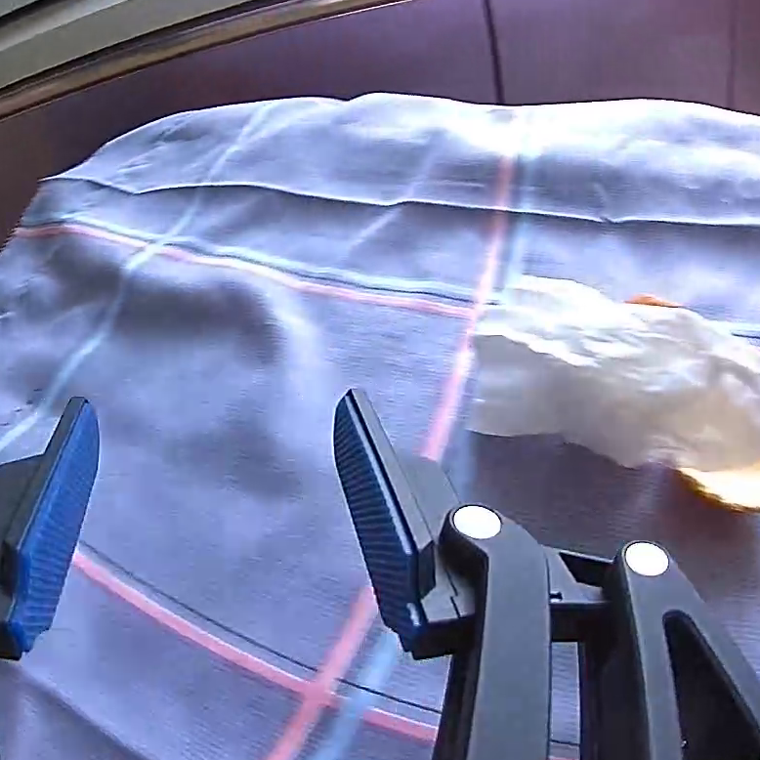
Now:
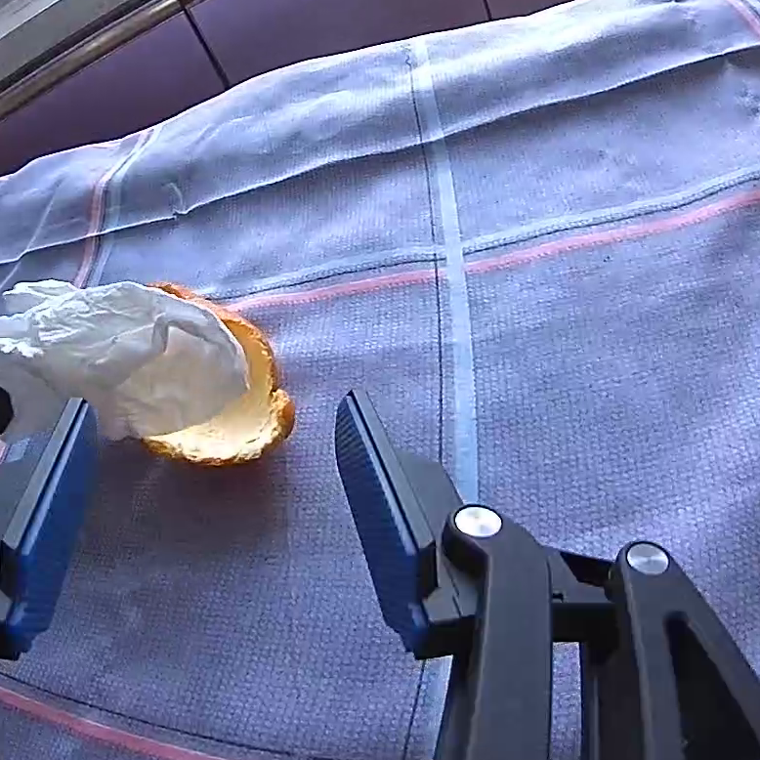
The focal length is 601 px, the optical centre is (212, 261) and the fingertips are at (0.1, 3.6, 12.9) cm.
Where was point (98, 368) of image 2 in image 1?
[648, 395]
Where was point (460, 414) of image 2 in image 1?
out of view
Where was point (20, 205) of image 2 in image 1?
[379, 142]
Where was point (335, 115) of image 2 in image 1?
[755, 178]
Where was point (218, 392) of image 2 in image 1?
[753, 442]
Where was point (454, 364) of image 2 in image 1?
out of view
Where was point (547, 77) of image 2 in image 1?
out of view
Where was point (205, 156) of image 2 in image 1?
[630, 169]
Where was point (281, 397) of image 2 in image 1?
out of view
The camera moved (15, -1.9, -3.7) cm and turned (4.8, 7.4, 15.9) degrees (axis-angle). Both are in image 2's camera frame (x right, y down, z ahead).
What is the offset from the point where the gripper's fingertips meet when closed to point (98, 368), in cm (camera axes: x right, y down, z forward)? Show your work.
In image 1: (648, 395)
Lens distortion: too large to triangulate
Depth by eye ≈ 16.8 cm
Right of the camera ≈ -3.3 cm
Down from the camera ≈ 3.1 cm
Offset = (right, down, depth) − fingertips = (-3.3, 3.1, 16.8) − (0.1, 3.6, 12.9) = (-3.4, -0.5, 3.9) cm
Between the fingers? no
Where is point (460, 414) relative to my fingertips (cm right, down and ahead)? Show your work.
In image 1: out of view, so can't triangulate
Depth by eye ≈ 14.4 cm
Right of the camera ≈ 6.5 cm
Down from the camera ≈ 4.0 cm
Offset = (right, down, depth) − fingertips = (6.5, 4.0, 14.4) − (0.1, 3.6, 12.9) = (6.4, 0.4, 1.5) cm
Between the fingers? no
